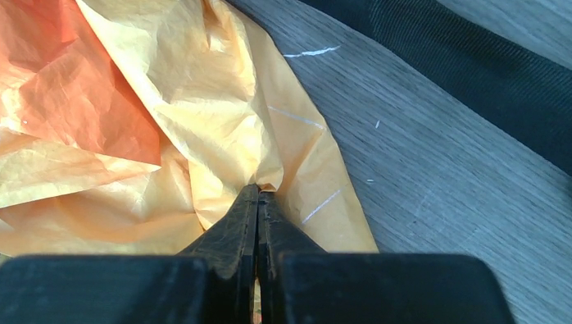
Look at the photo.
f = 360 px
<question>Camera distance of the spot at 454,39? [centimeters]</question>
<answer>12.8 cm</answer>
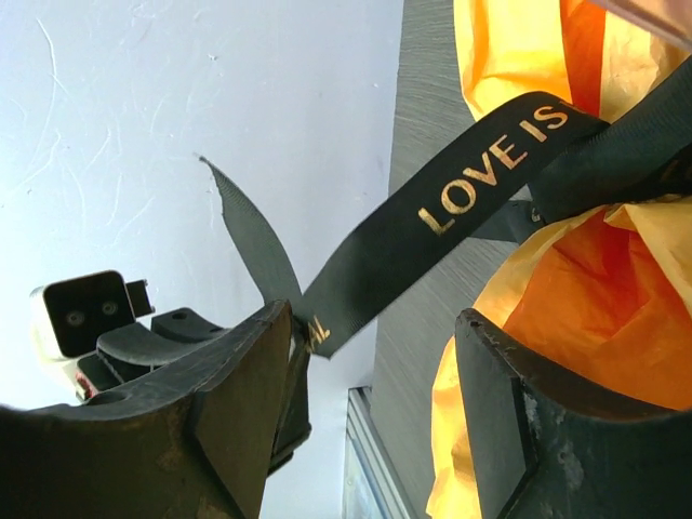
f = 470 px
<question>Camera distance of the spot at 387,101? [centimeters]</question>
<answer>52.1 cm</answer>
